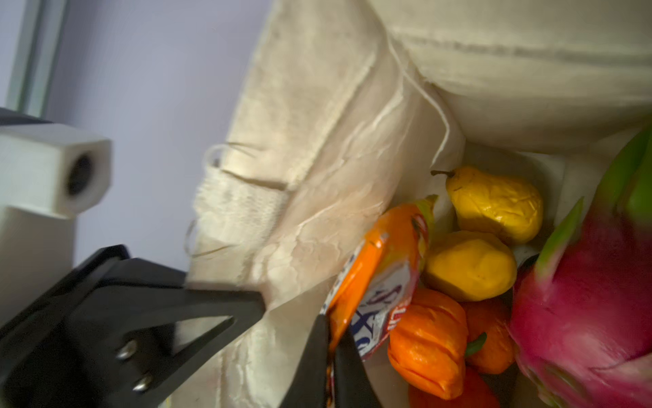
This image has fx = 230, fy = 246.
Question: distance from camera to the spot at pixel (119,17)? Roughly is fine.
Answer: 0.34 metres

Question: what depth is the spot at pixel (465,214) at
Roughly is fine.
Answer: 0.19 metres

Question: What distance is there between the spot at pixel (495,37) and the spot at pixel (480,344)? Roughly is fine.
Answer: 0.20 metres

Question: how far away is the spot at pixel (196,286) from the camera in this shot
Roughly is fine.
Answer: 0.13 metres

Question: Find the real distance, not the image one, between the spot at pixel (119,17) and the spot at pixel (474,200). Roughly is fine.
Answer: 0.52 metres

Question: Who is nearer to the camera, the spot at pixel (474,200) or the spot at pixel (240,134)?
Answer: The spot at pixel (240,134)

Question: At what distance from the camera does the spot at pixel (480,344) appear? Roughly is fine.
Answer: 0.17 metres

